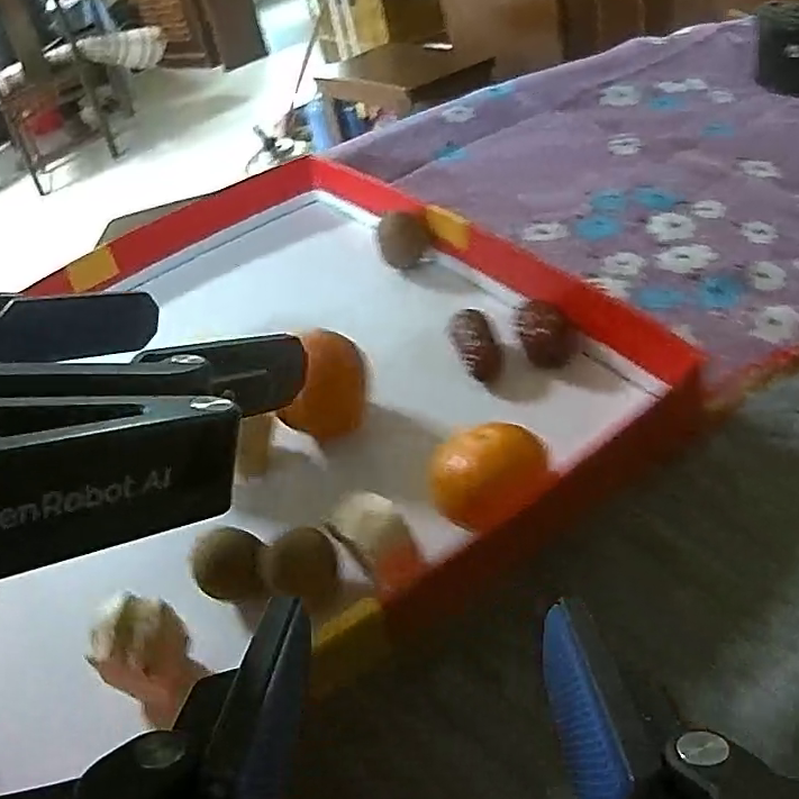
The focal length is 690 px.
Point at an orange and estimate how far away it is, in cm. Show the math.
Pixel: (488, 468)
Endpoints: (435, 505), (537, 437)
Apparent size = √((537 − 435)² + (505 − 437)²) = 123 px
Real size ≈ 3.3 cm
Depth = focal length × real size / apparent size = 690 × 3.3 / 123 = 18.5 cm
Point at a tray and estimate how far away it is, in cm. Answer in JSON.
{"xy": [1, 696], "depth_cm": 17.6}
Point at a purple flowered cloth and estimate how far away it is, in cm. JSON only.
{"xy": [756, 219], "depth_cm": 29.7}
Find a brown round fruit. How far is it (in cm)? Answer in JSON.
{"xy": [226, 559], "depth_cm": 17.8}
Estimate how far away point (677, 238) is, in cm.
29.4
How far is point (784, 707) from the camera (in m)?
0.148
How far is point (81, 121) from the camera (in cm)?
294.3
